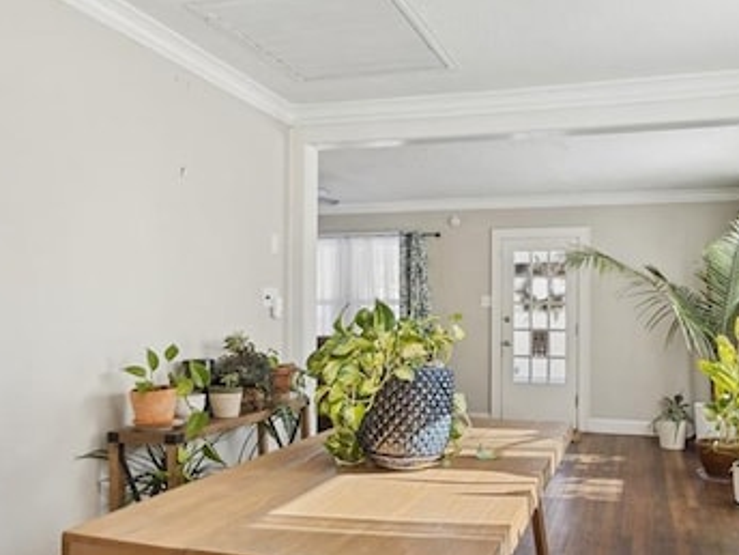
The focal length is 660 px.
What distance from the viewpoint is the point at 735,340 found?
478 cm

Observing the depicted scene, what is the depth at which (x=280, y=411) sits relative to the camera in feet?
10.2

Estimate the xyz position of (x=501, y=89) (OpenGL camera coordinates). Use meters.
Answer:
(0.67, 0.93, -3.26)

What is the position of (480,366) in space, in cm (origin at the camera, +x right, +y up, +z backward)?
(111, -89, -640)

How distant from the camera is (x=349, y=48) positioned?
2.89 meters

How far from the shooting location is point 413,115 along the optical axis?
11.5ft

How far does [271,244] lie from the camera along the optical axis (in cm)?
371

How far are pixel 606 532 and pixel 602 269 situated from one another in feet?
9.18

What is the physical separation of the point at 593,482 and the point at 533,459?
296 cm

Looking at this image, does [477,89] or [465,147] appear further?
[465,147]

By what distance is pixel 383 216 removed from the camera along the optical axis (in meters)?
6.84

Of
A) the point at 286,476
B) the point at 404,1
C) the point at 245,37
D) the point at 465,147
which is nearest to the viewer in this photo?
the point at 286,476

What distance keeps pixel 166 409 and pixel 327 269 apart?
4480mm

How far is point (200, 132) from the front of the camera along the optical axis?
10.3 ft

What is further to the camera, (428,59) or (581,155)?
(581,155)

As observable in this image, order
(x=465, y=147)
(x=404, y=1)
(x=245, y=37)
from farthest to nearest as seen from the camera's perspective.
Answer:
(x=465, y=147) → (x=245, y=37) → (x=404, y=1)

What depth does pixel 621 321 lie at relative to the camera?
19.1 ft

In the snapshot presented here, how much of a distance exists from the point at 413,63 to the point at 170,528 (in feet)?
7.76

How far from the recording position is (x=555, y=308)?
610cm

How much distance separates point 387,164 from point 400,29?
7.80 feet

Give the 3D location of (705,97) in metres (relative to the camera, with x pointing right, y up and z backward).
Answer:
(1.57, 0.84, -2.92)

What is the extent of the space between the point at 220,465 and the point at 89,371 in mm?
670
